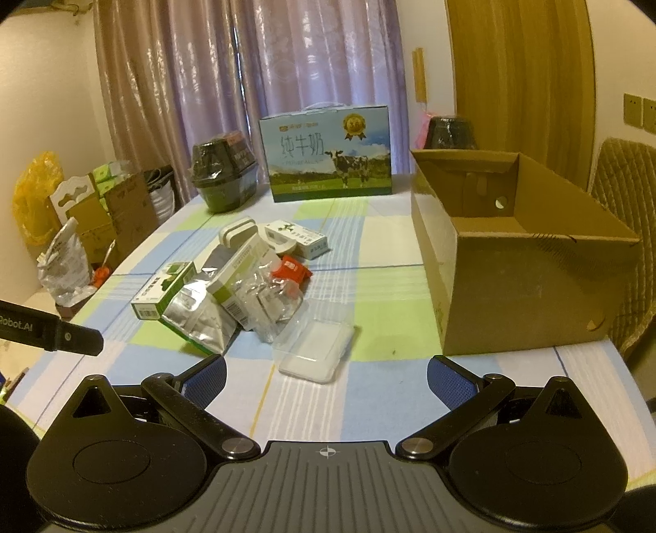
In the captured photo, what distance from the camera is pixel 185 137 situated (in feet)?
4.870

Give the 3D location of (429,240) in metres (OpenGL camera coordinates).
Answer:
(0.121, 0.050, -0.346)

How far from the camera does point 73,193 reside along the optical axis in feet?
3.708

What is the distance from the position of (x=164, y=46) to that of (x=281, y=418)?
1915 mm

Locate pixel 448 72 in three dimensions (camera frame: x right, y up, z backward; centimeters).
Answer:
(33.1, 57.1, -64.0)

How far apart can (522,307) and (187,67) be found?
183.5 cm

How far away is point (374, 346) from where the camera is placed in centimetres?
30.5

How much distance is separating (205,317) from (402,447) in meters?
0.303

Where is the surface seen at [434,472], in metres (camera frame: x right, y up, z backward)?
(0.021, -0.037, -0.048)

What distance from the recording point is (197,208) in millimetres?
743

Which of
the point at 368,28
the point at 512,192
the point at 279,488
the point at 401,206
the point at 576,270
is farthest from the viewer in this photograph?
the point at 368,28

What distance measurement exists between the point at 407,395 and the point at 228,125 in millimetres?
1631

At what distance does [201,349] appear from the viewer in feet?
0.994

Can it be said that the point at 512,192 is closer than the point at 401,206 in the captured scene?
Yes

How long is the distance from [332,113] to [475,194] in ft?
1.056

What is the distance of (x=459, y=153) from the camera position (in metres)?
0.453

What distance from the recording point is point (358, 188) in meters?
0.649

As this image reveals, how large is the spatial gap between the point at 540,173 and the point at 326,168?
0.429m

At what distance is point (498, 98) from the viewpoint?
611 millimetres

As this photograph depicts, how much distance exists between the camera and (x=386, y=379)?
10.53 inches

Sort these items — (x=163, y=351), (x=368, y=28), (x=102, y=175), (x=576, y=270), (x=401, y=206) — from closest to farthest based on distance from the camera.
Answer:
(x=576, y=270) → (x=163, y=351) → (x=401, y=206) → (x=368, y=28) → (x=102, y=175)

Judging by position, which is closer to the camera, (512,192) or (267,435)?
(267,435)
